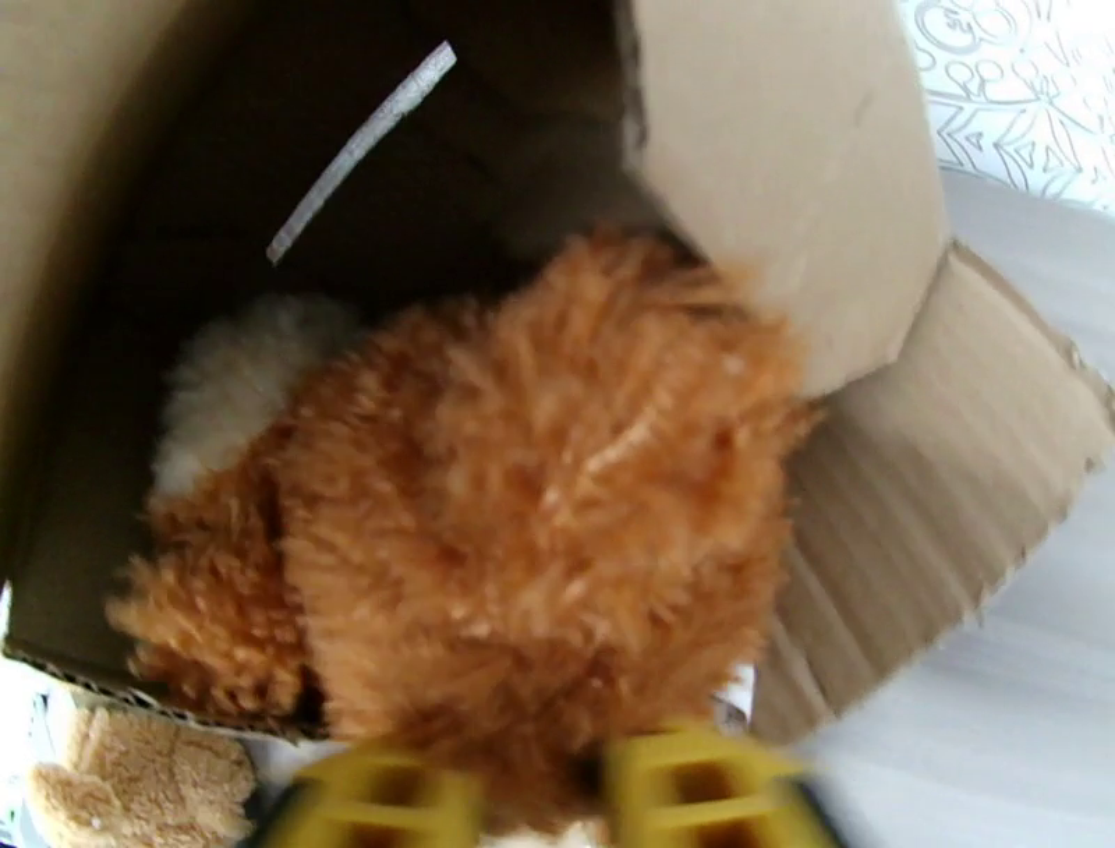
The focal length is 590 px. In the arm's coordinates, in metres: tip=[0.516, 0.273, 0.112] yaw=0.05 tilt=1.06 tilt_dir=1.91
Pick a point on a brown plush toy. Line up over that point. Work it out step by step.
Brown plush toy: pixel (489, 522)
Where the gripper would land: (696, 714)
Error right in the picture ≈ 0.005 m (measured in the arm's xy plane; from this camera angle, the point appears left of the landing spot)
Error up in the picture ≈ 0.025 m
Picture right, in the arm's axes = (cos(yaw), sin(yaw)) = (cos(0.05), sin(0.05)) = (0.999, 0.050)
Picture up, in the arm's axes = (-sin(yaw), cos(yaw)) = (-0.050, 0.999)
Move = error right × picture right + error up × picture up = 0.005 × (0.999, 0.050) + 0.025 × (-0.050, 0.999) = (0.004, 0.025) m
New position = tip + move = (0.516, 0.273) + (0.004, 0.025) = (0.520, 0.298) m
Length of the move = √(0.004² + 0.025²) = 0.025 m
Already lined up (within 0.02 m)? 0.025 ≥ 0.02, so no
